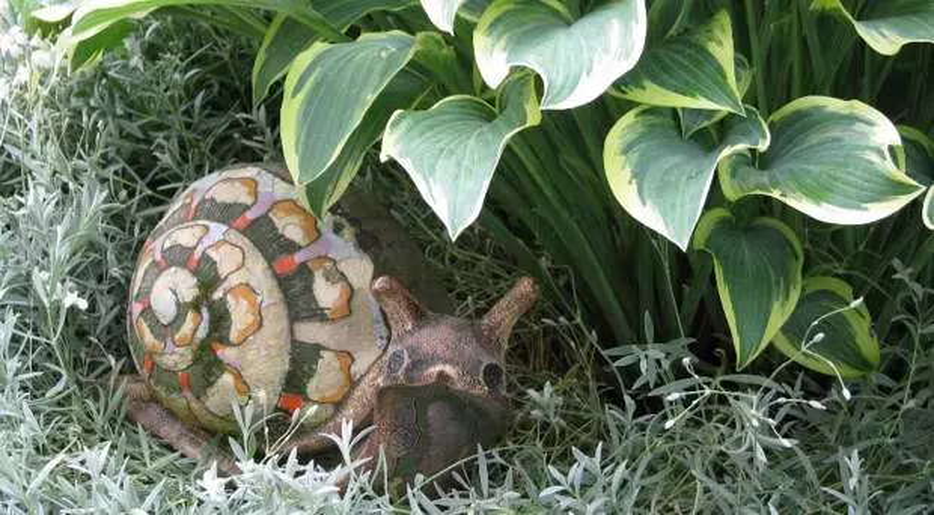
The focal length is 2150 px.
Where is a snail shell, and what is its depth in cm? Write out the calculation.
Location: (250, 301)
Edge pixels: (154, 229), (353, 383)
Span in the image = √((353 − 154)² + (383 − 229)²) = 252 px
Real span ≈ 21.5 cm
Distance = focal length × real span / span in the image = 2150 × 21.5 / 252 = 183.4 cm
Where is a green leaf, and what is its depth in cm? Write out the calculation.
Location: (826, 163)
Edge pixels: (723, 160), (921, 187)
Span in the image = √((921 − 723)² + (187 − 160)²) = 200 px
Real span ≈ 15.2 cm
Distance = focal length × real span / span in the image = 2150 × 15.2 / 200 = 163.4 cm
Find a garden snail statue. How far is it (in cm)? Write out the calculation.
Location: (308, 330)
Edge pixels: (136, 276), (503, 390)
Span in the image = √((503 − 136)² + (390 − 276)²) = 384 px
Real span ≈ 32.8 cm
Distance = focal length × real span / span in the image = 2150 × 32.8 / 384 = 183.6 cm
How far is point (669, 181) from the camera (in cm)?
160.7
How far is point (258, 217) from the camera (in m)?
1.863
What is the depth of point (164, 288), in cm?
185.6
